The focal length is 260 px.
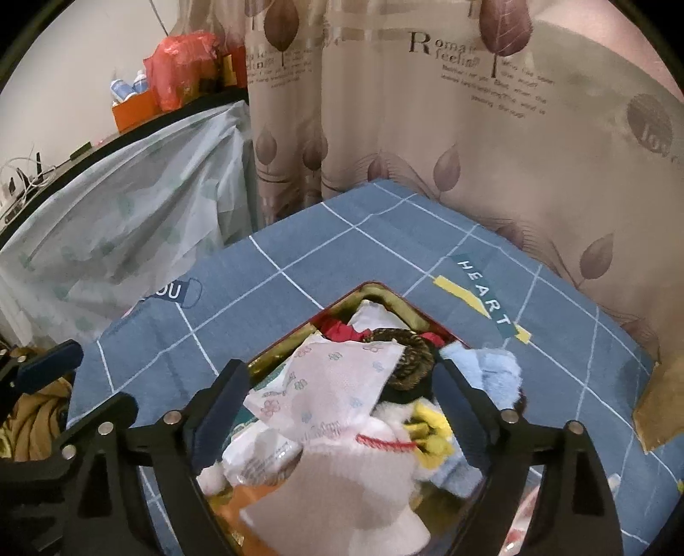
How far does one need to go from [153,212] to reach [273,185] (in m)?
0.32

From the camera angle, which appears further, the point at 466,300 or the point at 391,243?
the point at 391,243

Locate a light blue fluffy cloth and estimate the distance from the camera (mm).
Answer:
[492,372], 152 mm

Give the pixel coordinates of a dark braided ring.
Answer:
(417, 364)

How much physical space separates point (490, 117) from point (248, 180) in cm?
60.0

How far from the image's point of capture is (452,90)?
27.9 cm

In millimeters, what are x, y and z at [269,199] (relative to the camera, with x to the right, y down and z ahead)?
(-177, -226, 615)

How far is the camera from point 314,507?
0.09 m

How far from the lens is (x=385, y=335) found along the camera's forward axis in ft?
0.66

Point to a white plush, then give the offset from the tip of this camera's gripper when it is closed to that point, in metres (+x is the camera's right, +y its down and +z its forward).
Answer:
(342, 483), offset (0.000, 0.057, -0.027)

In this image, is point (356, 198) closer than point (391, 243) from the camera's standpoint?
No

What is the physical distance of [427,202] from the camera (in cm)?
42.2

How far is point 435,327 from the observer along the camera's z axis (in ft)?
0.67

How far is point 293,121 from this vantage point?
49.6 cm

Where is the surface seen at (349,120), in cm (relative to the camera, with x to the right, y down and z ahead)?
(1.6, -31.5, 41.7)

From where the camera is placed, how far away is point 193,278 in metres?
0.29

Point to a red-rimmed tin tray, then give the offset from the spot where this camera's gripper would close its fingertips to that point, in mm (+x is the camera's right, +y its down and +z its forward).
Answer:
(299,329), offset (-33, -6, 72)

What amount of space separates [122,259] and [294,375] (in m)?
0.67

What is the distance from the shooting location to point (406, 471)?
4.32 inches

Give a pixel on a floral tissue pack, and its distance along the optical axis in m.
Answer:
(334,381), 0.149 m

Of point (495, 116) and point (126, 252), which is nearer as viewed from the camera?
point (495, 116)

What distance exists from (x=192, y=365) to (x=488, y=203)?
1.505 feet
